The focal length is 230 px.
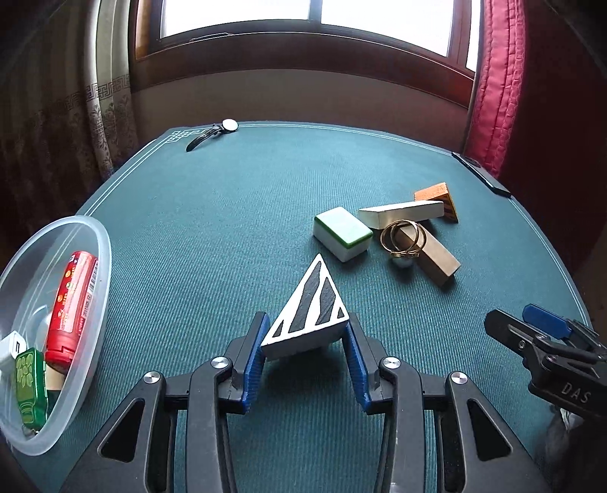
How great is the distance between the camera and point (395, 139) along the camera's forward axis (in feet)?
1.365

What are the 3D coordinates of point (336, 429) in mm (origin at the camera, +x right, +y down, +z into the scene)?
(17, 90, 96)

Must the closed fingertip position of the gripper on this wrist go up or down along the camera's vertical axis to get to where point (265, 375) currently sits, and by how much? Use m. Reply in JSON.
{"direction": "down", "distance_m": 0.030}

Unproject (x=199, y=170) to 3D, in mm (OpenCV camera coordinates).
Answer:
(-133, -110, 264)

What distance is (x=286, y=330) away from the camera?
0.318 feet

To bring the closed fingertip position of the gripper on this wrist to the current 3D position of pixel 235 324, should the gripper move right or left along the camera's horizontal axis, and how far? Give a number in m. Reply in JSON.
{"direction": "left", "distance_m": 0.041}

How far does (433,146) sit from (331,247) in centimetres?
46.0

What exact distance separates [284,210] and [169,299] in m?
0.127

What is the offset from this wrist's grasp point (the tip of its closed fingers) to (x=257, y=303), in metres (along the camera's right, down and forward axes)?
(-0.030, -0.004, 0.015)

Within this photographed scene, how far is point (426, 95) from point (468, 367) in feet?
2.339

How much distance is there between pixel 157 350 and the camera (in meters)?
0.114

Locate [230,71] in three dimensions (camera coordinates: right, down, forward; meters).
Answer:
(-0.197, -0.501, 0.461)

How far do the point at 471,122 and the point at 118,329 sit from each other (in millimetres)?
821

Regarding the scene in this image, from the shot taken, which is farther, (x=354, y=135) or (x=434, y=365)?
(x=354, y=135)

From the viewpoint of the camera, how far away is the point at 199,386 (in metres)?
0.062

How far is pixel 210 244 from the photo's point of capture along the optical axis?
0.178 metres

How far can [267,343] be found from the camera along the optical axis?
9.3 cm

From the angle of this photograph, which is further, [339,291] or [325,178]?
[325,178]

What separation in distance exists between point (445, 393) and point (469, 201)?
317mm

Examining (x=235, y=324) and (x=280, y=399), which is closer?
(x=280, y=399)

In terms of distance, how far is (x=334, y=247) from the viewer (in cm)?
17.3

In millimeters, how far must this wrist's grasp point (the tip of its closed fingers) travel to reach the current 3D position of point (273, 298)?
28

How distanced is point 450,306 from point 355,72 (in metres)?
0.624

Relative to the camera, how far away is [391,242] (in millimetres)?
190

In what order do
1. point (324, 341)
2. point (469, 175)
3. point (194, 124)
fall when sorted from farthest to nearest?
point (194, 124) → point (469, 175) → point (324, 341)

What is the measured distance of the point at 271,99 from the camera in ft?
1.734

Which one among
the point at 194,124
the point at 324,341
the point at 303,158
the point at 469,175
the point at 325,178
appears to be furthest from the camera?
the point at 194,124
